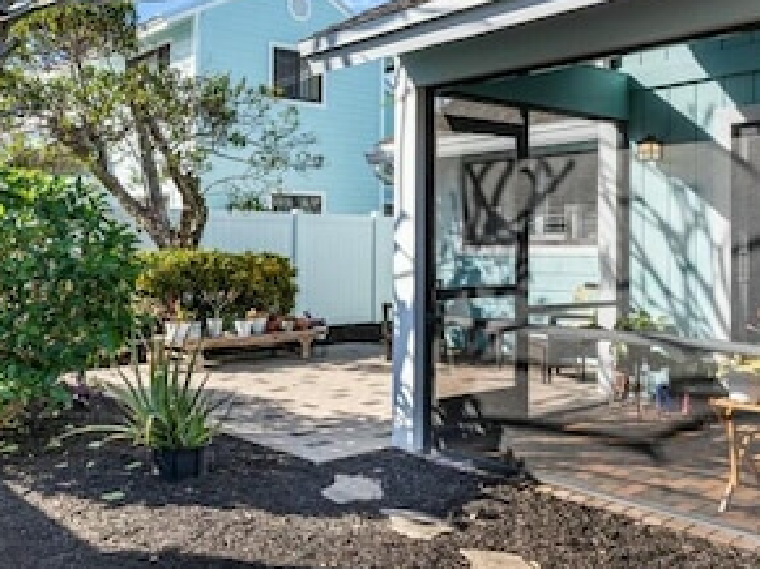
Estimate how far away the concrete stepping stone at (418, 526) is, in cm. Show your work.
Edge pixels: (383, 514), (454, 531)
Actual size ≈ 36.9 cm
Size in the image = √((454 − 383)² + (531 − 514)²) = 73 px
Focal length ≈ 820 px
Depth = focal length × actual size ÷ size in the image = 820 × 36.9 ÷ 73 = 414.5 cm
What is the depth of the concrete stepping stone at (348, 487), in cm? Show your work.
Edge pixels: (321, 492), (383, 492)
Actual size ≈ 36.0 cm
Size in the image = 383 − 321 = 62 px
Depth = focal length × actual size ÷ size in the image = 820 × 36.0 ÷ 62 = 476.1 cm
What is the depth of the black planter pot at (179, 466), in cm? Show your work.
Edge pixels: (152, 464), (206, 463)
Actual size ≈ 31.4 cm
Size in the image = √((206 − 152)² + (464 − 463)²) = 54 px
Depth = focal length × actual size ÷ size in the image = 820 × 31.4 ÷ 54 = 476.8 cm
